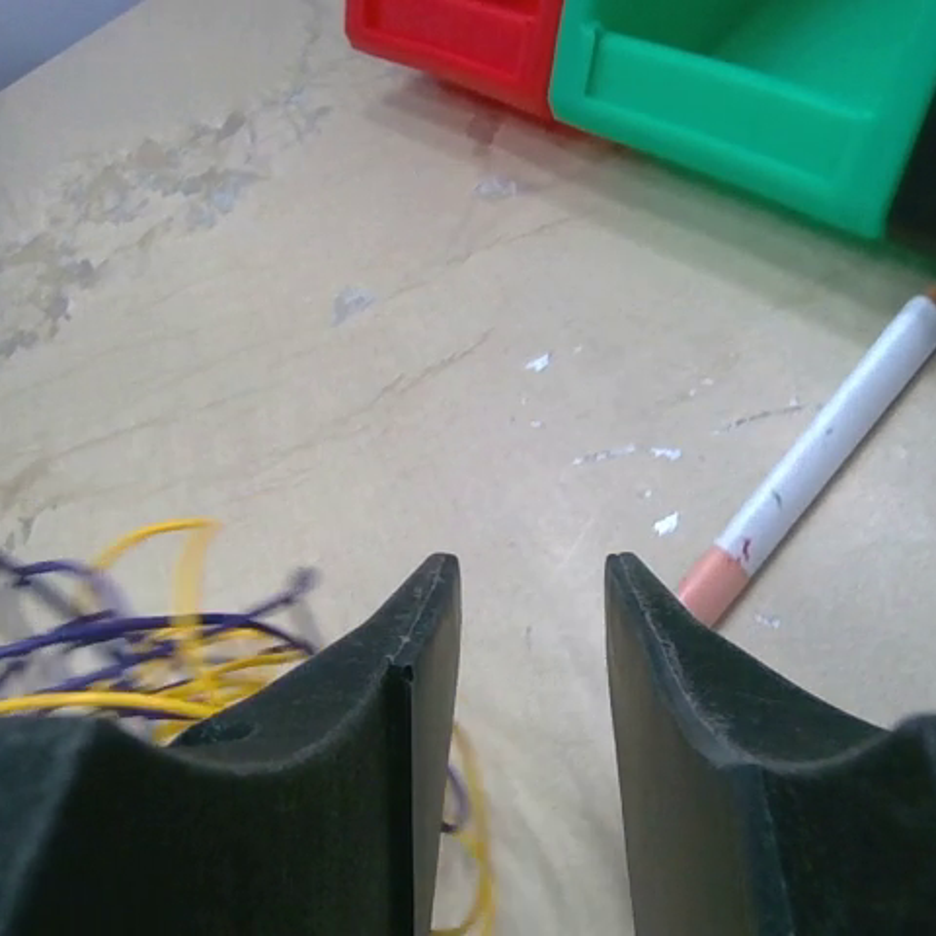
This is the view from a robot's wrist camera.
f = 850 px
Which way should the end effector shift to line up with the green plastic bin at 773,92, left or right?
(A) right (B) left
Answer:
(A) right
Looking down the gripper's axis, how far ahead of the tips is the green plastic bin at 773,92?
(A) 47.6 cm (B) 88.0 cm (C) 13.9 cm (D) 25.7 cm
Answer:
(C) 13.9 cm
